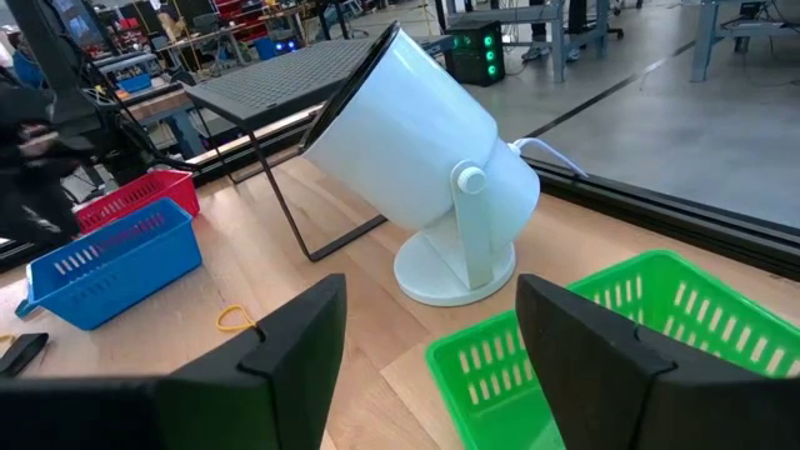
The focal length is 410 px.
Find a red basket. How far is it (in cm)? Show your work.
Pixel: (106, 210)
Endpoints: (81, 208), (193, 190)
Span in pixels = √((193 − 81)² + (208 − 190)²) = 113 px
True span ≈ 15.2 cm
Distance = focal length × true span / span in pixels = 410 × 15.2 / 113 = 55.2 cm
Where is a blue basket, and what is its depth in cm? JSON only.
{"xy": [98, 275], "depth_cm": 38.1}
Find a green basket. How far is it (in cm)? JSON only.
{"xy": [654, 288], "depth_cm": 23.5}
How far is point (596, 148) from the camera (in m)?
2.036
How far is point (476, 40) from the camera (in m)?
3.133
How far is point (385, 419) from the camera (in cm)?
24.9
